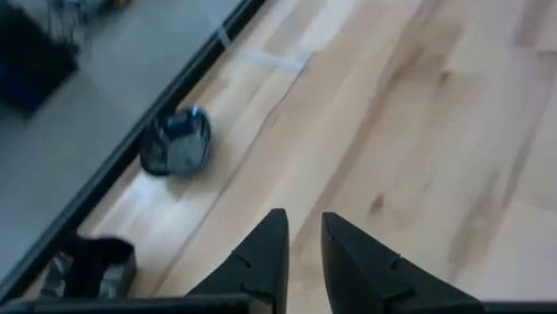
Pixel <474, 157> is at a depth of 28.5 cm.
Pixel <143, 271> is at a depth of 32.6 cm.
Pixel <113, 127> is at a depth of 192.0 cm.
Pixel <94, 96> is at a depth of 217.1 cm.
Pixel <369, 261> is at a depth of 7.3 cm.
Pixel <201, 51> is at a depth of 46.6 cm.
